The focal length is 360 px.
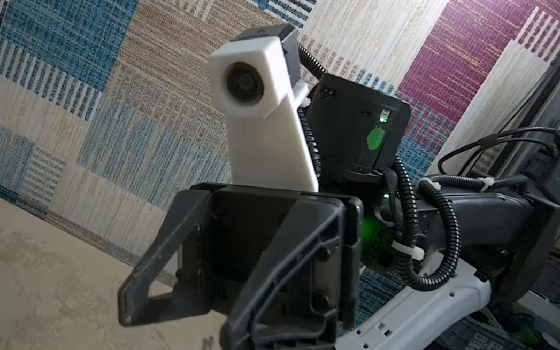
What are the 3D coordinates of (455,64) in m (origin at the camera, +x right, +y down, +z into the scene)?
(0.288, -0.176, 0.679)

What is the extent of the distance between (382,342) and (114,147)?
0.515m

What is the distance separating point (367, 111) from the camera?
256 millimetres

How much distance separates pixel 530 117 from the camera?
2.303 feet

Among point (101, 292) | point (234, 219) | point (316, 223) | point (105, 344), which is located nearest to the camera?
point (316, 223)

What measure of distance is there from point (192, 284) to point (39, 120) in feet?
1.957

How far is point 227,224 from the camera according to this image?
0.201 meters

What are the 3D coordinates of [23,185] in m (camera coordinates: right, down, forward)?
(-0.495, 0.020, 0.617)

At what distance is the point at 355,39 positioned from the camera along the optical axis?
0.646 metres

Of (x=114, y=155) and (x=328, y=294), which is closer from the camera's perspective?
(x=328, y=294)

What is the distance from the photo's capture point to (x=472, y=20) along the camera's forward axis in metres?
0.664

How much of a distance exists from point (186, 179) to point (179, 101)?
13.6 centimetres

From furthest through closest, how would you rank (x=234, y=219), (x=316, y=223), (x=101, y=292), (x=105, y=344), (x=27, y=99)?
(x=27, y=99) > (x=101, y=292) > (x=105, y=344) > (x=234, y=219) > (x=316, y=223)

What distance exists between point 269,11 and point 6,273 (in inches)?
21.95

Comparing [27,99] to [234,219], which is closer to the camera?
[234,219]

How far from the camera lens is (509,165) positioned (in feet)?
2.316

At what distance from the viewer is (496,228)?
44.6 centimetres

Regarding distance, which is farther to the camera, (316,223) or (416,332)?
(416,332)

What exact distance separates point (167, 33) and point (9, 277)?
0.436 m

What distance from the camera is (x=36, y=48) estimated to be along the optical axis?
1.883 feet

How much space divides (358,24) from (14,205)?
67.2 cm

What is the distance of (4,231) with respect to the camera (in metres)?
0.511

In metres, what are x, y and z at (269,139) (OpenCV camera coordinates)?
(-0.007, -0.018, 0.194)
